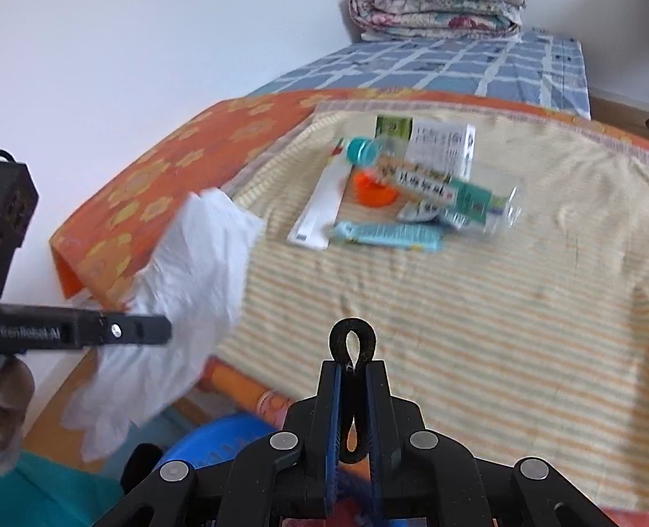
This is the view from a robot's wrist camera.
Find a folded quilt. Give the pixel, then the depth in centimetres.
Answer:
column 438, row 2, 109.3 cm
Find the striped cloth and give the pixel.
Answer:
column 506, row 312
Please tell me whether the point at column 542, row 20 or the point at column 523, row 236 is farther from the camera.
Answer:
the point at column 542, row 20
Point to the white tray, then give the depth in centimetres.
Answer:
not in view
